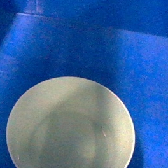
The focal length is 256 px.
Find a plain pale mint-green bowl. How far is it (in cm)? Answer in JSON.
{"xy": [70, 136], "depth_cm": 27.9}
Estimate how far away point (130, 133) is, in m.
0.237
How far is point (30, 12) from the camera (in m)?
0.411
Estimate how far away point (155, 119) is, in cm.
30.8
